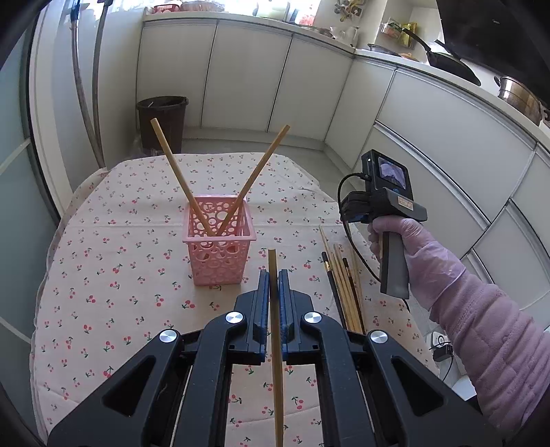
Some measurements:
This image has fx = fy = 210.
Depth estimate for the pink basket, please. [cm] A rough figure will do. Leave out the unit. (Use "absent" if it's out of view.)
23

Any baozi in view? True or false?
False.

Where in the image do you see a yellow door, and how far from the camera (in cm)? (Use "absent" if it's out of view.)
absent

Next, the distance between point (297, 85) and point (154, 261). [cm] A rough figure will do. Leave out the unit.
119

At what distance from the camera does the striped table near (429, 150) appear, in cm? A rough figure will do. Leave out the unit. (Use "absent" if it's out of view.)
absent

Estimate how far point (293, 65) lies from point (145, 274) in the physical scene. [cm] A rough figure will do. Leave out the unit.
121

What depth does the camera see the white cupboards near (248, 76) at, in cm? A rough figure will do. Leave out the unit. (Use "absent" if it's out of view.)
94

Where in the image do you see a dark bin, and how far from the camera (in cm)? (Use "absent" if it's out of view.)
(163, 120), 76 cm

